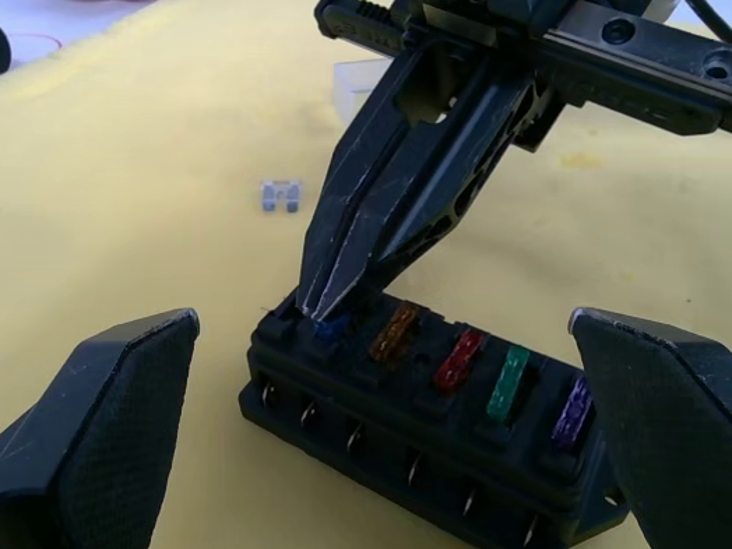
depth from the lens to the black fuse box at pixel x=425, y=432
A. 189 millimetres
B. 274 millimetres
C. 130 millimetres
C
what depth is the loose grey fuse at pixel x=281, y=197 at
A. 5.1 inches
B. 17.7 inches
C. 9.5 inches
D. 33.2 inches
C
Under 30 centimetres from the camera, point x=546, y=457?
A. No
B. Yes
B
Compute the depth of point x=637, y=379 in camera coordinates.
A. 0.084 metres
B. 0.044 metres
A
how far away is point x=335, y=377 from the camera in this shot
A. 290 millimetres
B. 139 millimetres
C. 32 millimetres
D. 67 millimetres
B
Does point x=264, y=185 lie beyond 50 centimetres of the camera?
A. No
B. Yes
A
